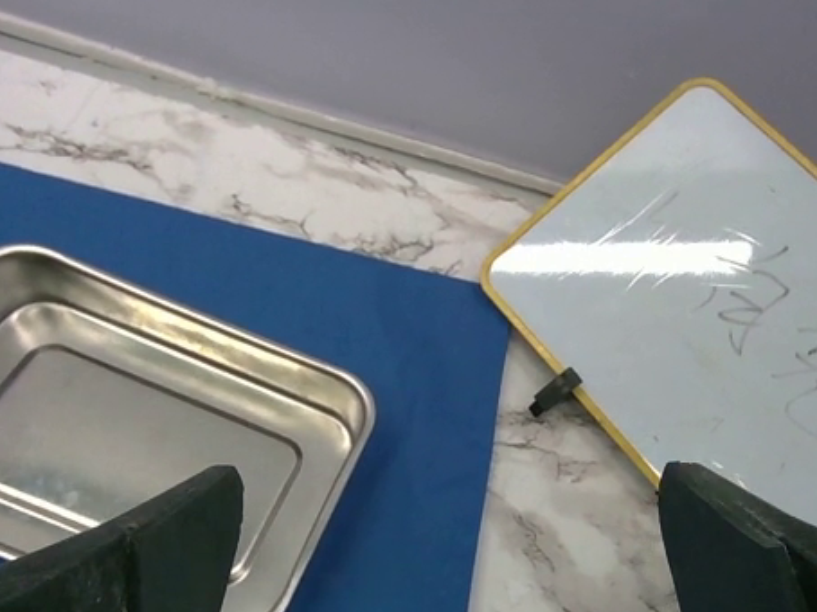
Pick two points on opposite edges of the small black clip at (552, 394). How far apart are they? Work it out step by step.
Actual span ≈ 4.0 cm
Endpoints: (531, 413), (577, 375)
Apparent span = sqrt((577 - 531)^2 + (413 - 375)^2) = 60 px
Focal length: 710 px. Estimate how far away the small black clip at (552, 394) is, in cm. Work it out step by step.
Distance from the camera = focal length * actual span / apparent span = 710 * 4.0 / 60 = 47.3 cm
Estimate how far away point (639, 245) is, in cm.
46.9
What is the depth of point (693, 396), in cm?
44.7
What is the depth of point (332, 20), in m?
0.52
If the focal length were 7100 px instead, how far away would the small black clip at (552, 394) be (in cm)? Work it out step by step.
Distance from the camera = focal length * actual span / apparent span = 7100 * 4.0 / 60 = 473.3 cm
